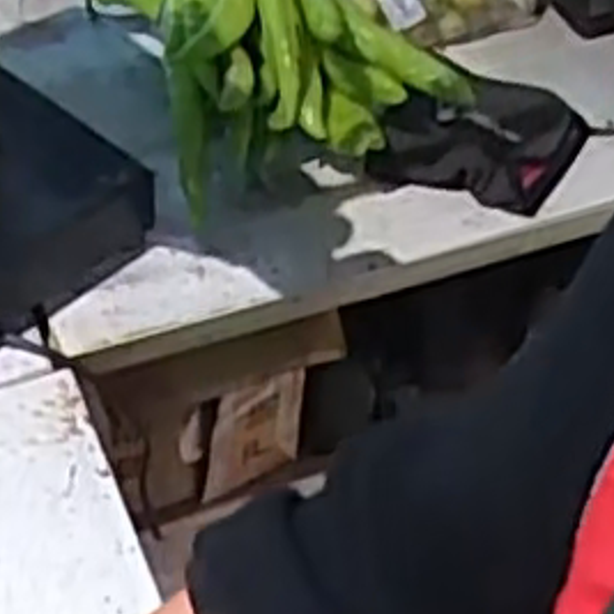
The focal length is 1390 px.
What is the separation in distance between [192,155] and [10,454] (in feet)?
0.829

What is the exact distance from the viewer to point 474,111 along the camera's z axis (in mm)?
959

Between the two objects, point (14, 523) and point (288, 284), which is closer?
point (14, 523)

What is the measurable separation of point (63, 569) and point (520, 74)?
51.9 centimetres

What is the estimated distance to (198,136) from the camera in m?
0.952

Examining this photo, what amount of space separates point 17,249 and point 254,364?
0.620 feet

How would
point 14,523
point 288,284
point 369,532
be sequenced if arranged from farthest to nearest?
point 288,284 → point 14,523 → point 369,532

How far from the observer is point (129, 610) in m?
0.754

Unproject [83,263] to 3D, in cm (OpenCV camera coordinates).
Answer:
(-14.4, -2.8, 89.1)

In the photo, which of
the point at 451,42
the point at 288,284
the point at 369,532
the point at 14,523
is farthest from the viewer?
the point at 451,42

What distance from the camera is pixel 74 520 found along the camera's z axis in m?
0.784

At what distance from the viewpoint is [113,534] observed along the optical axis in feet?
2.546

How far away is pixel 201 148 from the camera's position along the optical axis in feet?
3.137

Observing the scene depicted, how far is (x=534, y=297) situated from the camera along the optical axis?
46.81 inches

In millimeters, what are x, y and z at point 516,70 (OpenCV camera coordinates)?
(157, -179, 1046)

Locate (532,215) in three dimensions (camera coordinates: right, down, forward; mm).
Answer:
(153, -63, 951)

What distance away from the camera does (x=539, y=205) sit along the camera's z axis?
0.953 metres

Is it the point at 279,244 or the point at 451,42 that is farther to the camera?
the point at 451,42

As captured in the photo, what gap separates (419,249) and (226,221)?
0.438 feet

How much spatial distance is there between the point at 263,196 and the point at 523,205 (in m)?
0.179

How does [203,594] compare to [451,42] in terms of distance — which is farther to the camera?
[451,42]

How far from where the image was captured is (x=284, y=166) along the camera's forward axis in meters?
0.965

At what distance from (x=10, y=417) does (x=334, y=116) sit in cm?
31.1
